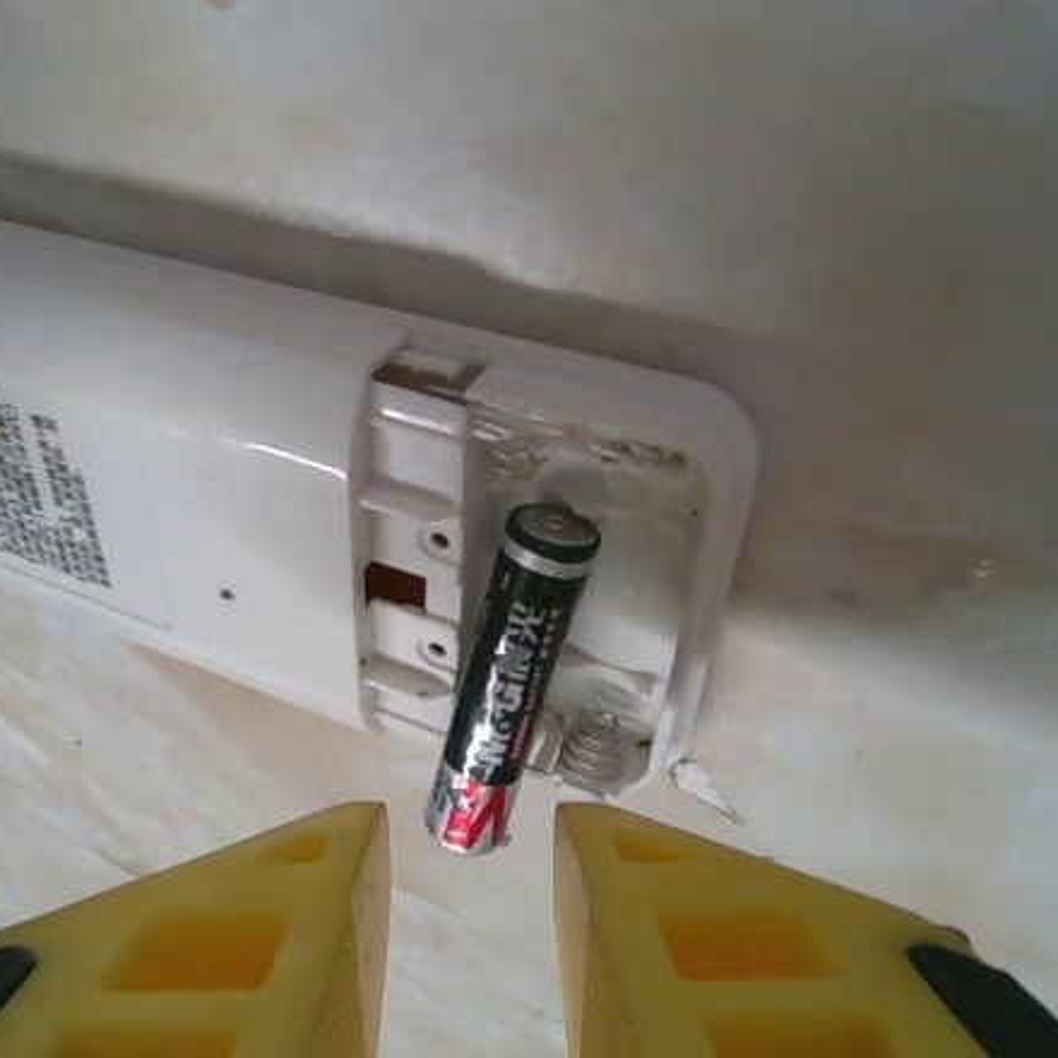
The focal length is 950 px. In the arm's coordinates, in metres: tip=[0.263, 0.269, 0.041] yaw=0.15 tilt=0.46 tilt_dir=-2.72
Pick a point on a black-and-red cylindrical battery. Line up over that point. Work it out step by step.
Black-and-red cylindrical battery: at (508, 674)
Spot straight below the gripper: (528, 747)
Error right in the picture ≈ -0.002 m
Error up in the picture ≈ 0.010 m
Picture right, in the arm's axes = (cos(yaw), sin(yaw)) = (cos(0.15), sin(0.15)) = (0.989, 0.149)
Picture up, in the arm's axes = (-sin(yaw), cos(yaw)) = (-0.149, 0.989)
Move = error right × picture right + error up × picture up = -0.002 × (0.989, 0.149) + 0.010 × (-0.149, 0.989) = (-0.003, 0.010) m
Goal = tip + move = (0.263, 0.269) + (-0.003, 0.010) = (0.260, 0.279) m
Length of the move = √((-0.003)² + 0.010²) = 0.010 m
Lined up before the move (within 0.02 m)? 0.010 < 0.02, so yes
